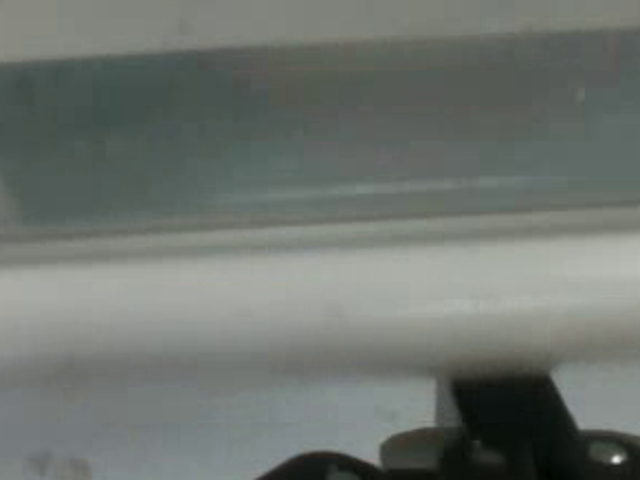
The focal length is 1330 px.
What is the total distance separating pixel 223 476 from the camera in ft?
1.31

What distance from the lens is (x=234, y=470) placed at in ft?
1.32

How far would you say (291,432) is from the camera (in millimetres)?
409

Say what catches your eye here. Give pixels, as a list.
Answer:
- handle bar (335, 318)
- door glass (335, 122)

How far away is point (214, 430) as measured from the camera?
0.41m

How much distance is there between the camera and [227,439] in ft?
1.33
